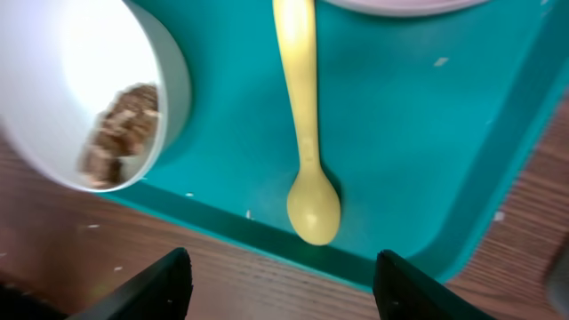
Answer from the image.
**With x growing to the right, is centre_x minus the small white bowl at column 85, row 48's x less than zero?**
no

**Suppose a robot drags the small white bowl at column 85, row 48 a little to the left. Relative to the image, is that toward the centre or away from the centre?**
away from the centre

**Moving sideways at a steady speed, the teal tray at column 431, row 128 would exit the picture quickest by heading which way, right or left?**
right

